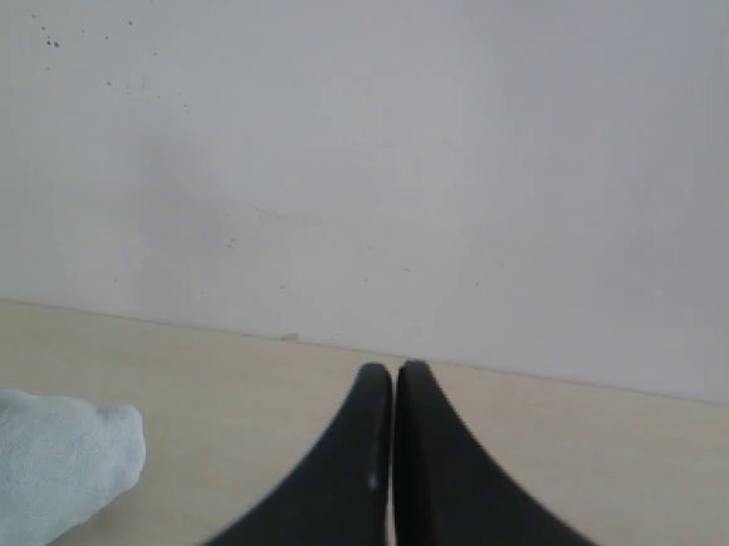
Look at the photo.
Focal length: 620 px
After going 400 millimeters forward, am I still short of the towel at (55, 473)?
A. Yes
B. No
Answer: B. No
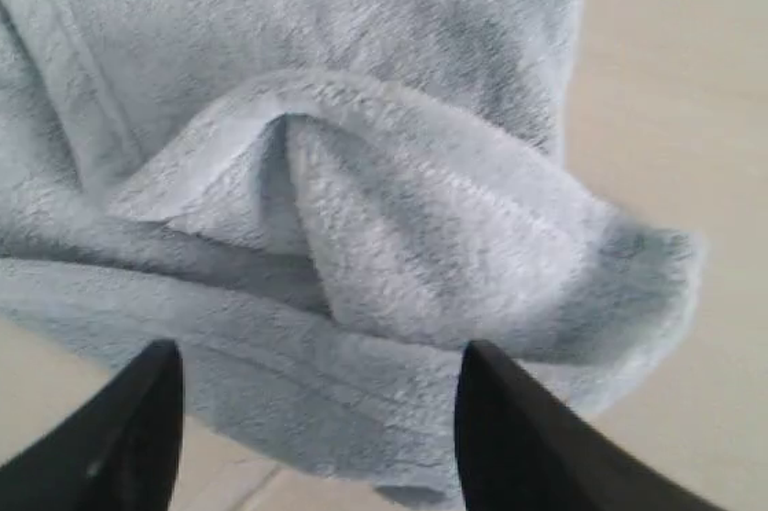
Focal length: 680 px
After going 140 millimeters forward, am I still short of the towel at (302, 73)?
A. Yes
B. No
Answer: B. No
